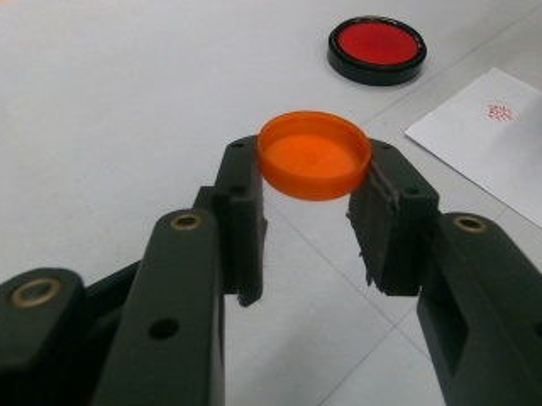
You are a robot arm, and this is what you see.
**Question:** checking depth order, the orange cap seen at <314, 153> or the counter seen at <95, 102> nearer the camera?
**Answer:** the orange cap

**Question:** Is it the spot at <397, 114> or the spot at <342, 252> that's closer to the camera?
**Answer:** the spot at <342, 252>

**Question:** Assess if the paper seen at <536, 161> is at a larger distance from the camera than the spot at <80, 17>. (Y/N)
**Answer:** N

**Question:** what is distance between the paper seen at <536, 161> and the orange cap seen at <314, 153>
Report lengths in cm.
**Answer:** 19.0 cm

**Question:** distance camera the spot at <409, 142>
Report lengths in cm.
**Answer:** 21.7 cm

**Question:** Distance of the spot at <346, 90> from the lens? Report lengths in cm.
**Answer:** 24.5 cm

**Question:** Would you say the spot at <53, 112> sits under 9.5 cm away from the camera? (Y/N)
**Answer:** N

